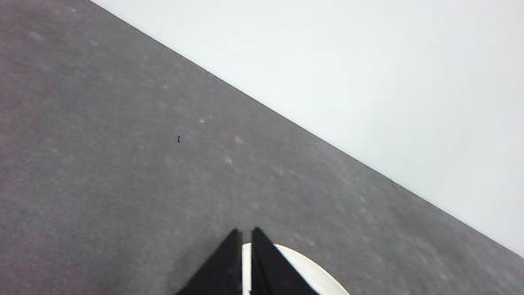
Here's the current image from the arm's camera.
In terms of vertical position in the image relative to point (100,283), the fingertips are further up.
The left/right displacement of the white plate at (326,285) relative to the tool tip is 0.08 m right.
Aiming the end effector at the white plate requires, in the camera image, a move down.
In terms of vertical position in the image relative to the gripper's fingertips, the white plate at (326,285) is further down.
